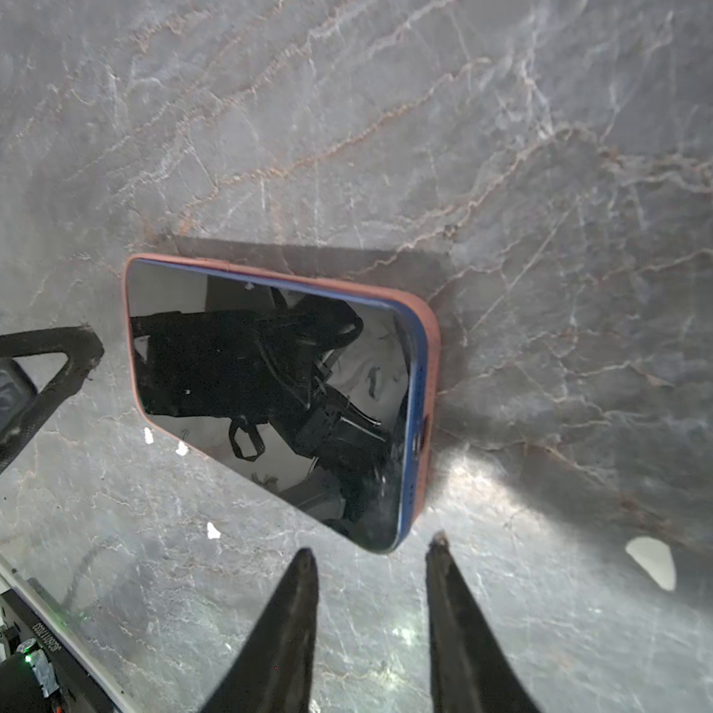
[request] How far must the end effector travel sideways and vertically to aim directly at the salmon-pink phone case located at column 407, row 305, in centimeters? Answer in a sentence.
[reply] The sideways and vertical offset from the gripper's axis to the salmon-pink phone case is 1.2cm to the right and 4.7cm up.
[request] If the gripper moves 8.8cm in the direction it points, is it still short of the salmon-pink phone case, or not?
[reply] No.
